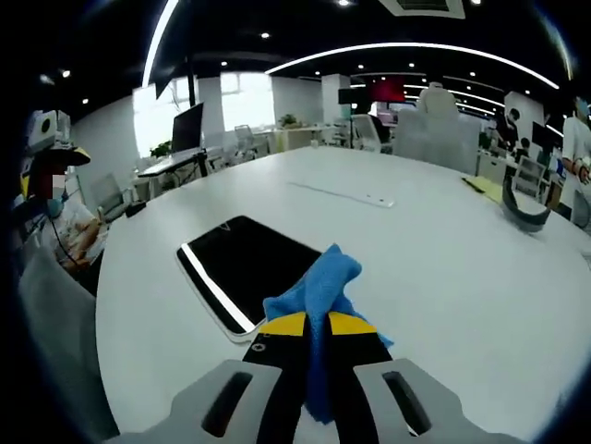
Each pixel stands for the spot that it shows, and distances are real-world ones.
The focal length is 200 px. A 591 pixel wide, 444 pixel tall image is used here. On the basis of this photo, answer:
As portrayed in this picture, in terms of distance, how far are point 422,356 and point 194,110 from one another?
1098mm

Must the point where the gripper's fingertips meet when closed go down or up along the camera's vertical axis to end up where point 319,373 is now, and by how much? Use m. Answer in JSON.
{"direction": "down", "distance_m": 0.018}

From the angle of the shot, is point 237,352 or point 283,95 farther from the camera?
point 283,95

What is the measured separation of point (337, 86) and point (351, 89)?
93.54 inches

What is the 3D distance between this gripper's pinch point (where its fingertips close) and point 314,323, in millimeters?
30

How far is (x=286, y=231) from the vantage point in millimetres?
331

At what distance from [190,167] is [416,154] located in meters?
1.934

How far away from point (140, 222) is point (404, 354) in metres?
0.679

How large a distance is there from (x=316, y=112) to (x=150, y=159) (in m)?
5.542

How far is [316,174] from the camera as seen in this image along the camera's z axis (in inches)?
24.08

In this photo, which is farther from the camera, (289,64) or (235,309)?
(289,64)

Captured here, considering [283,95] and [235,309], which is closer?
[235,309]

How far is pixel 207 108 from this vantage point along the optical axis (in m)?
3.640

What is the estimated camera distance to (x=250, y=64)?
3.604 metres

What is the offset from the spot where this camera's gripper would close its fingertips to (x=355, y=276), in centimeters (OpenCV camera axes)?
(2.4, -1.9, 1.1)

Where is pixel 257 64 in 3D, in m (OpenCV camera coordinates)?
(-1.354, -4.317, 3.685)

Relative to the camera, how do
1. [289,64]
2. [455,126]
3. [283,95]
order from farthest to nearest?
[283,95]
[289,64]
[455,126]

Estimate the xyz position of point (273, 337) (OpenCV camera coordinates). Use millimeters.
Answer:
(-16, 50, 79)

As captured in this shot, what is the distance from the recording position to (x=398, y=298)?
0.640 ft

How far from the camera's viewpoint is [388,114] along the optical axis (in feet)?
7.792

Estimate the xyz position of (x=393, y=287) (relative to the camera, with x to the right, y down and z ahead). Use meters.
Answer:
(0.102, 0.071, 0.210)

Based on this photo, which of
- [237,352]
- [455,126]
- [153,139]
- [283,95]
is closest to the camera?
[237,352]

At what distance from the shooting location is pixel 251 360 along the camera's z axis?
0.198 feet

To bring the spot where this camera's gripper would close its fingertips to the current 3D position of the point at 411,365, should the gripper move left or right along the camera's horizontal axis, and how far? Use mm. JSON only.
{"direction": "right", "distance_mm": 26}

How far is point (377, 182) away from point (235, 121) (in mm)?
5011

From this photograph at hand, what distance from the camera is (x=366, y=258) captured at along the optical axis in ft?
0.853

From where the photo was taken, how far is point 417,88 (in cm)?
481.9
